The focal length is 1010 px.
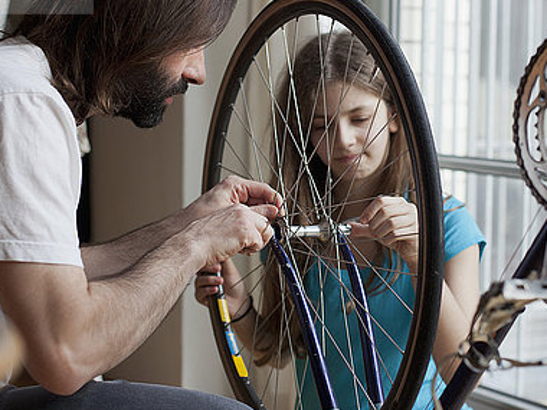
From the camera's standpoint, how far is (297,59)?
5.73 ft

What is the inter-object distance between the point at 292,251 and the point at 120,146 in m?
1.54

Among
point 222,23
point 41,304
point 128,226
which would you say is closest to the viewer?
point 41,304

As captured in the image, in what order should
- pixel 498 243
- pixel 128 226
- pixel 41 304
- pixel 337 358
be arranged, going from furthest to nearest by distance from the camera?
1. pixel 128 226
2. pixel 498 243
3. pixel 337 358
4. pixel 41 304

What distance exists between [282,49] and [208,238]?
1.19 metres

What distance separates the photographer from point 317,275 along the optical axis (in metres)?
1.77

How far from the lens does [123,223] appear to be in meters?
3.02

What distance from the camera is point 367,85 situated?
1617 mm

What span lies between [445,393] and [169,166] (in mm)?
1635

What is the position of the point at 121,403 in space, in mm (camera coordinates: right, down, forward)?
(-208, 272, 1393)

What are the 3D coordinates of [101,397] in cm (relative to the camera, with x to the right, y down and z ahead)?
(-24, 27, 140)

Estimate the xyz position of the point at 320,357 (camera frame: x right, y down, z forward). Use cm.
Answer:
(7, 22, 147)

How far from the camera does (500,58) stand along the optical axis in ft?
7.84

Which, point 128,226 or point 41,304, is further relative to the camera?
point 128,226

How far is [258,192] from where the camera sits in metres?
1.57

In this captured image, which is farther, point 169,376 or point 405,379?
point 169,376

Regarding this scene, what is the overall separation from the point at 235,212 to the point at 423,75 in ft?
4.42

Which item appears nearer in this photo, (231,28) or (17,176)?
(17,176)

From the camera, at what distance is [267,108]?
8.30ft

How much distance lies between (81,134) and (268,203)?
986 millimetres

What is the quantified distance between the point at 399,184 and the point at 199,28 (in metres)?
0.42

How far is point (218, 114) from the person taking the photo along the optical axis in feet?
5.94

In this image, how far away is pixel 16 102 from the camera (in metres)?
1.22
